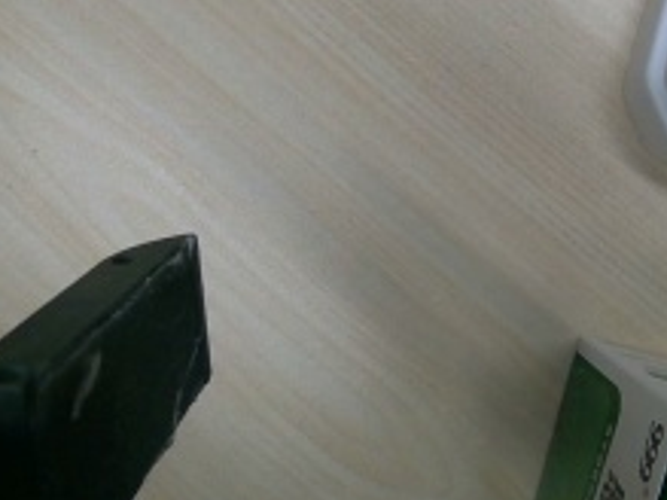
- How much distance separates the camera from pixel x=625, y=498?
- 4.9 inches.
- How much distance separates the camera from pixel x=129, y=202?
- 7.8 inches.
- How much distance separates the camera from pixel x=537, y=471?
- 7.4 inches.
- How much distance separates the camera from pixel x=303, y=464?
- 7.7 inches.
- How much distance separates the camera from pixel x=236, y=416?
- 7.8 inches.
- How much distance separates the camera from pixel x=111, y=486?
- 3.0 inches.
